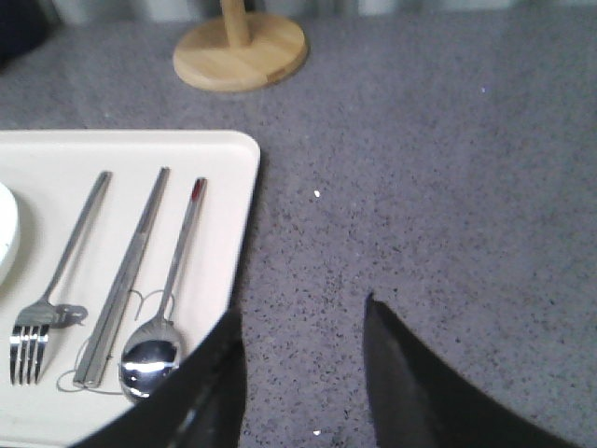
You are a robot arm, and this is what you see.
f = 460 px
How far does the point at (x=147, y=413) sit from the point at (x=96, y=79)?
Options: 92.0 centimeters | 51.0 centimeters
51.0 centimeters
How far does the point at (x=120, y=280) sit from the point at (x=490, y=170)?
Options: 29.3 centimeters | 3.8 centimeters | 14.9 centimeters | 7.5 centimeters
29.3 centimeters
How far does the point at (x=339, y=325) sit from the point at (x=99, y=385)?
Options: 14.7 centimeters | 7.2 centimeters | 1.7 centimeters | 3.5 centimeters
14.7 centimeters
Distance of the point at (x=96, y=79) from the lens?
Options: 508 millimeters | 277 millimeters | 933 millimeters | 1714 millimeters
508 millimeters
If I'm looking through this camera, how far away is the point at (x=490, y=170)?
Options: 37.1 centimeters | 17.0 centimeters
37.1 centimeters
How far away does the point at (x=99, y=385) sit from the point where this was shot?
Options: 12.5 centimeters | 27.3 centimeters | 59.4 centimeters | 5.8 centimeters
27.3 centimeters
